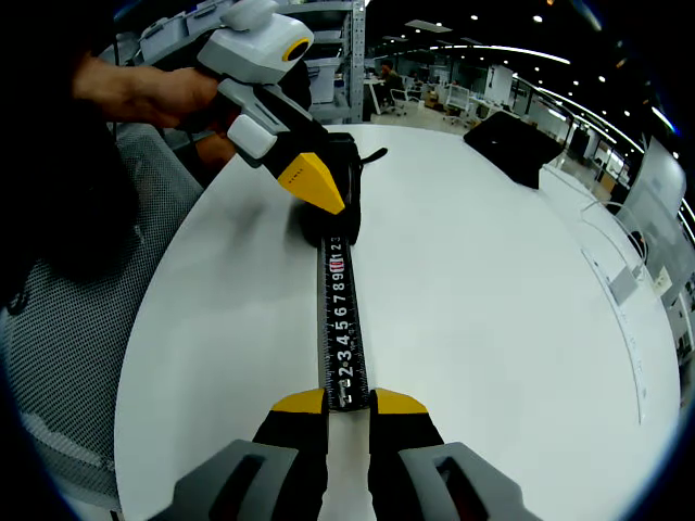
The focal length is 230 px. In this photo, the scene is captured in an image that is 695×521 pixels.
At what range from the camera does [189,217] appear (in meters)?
0.240

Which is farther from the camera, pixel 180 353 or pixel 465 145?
pixel 465 145

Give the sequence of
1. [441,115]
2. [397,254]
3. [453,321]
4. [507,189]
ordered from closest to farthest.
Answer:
[453,321] < [397,254] < [507,189] < [441,115]

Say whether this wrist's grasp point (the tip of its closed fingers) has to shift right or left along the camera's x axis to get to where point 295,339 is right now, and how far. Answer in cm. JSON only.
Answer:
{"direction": "left", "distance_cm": 4.1}

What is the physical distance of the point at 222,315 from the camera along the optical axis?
15.7cm

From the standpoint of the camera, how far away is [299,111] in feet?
0.627

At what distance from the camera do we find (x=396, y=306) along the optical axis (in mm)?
166

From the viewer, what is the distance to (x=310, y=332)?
15.2cm

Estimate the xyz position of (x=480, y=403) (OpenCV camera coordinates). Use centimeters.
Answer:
(8.7, 8.6, 11.9)

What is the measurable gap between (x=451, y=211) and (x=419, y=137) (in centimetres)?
30.1

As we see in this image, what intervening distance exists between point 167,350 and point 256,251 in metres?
0.120

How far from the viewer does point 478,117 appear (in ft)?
9.966

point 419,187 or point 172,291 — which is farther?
point 419,187

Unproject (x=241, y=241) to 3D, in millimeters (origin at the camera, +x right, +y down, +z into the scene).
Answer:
(-107, -34, 209)

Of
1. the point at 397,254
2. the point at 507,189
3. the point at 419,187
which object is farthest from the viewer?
the point at 507,189

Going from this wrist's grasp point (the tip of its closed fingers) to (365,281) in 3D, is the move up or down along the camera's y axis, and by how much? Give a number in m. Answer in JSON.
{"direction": "up", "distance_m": 0.057}

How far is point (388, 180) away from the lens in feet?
0.926

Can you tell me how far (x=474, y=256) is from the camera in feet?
0.658

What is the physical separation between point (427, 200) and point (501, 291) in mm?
140

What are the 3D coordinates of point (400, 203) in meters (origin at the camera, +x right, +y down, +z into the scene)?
(0.057, -0.082, 0.249)

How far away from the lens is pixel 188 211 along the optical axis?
27.0 centimetres

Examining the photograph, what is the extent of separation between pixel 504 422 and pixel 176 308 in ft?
0.893

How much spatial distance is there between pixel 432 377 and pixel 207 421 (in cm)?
15.2

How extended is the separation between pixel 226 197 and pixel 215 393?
0.813 ft

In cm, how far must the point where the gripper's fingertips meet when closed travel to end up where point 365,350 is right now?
2.5

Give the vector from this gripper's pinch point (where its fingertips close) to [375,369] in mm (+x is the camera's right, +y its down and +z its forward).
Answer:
(12, -2, 12)
